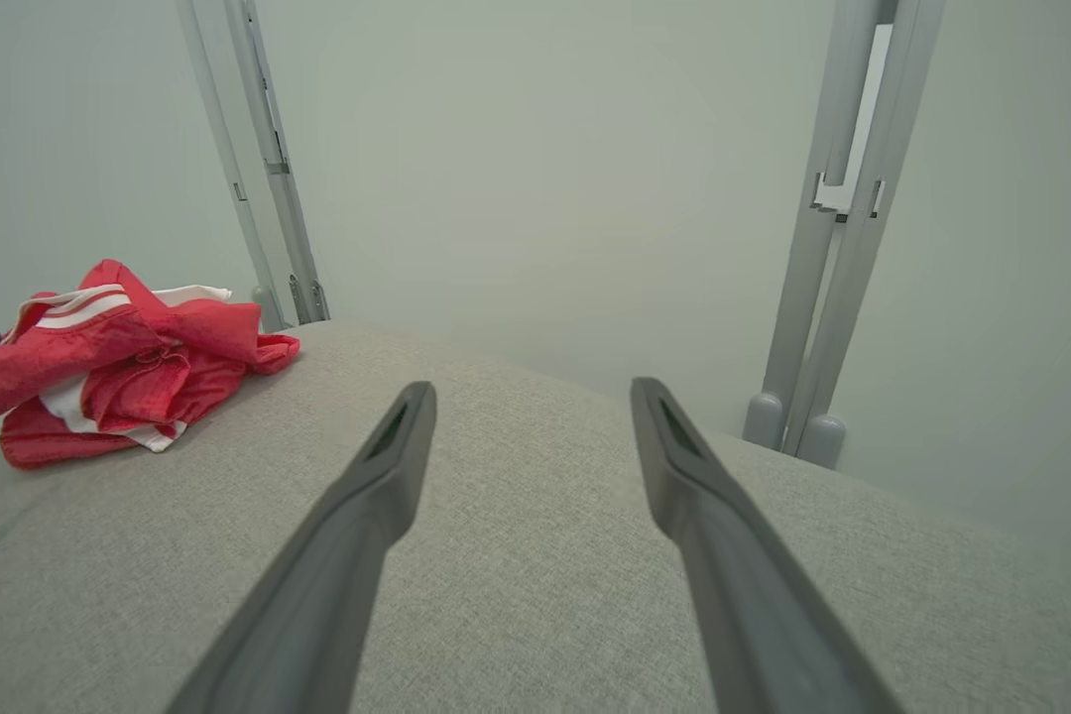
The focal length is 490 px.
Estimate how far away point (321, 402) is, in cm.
39.6
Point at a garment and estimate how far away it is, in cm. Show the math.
Pixel: (119, 381)
Edges: (69, 292), (172, 443)
Apparent span = sqrt((172 - 69)**2 + (443 - 292)**2) = 183 px
True span ~ 12.3 cm
Distance from the camera = focal length * true span / apparent span = 490 * 12.3 / 183 = 32.9 cm
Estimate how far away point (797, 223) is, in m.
0.518
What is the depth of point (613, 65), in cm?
57.1
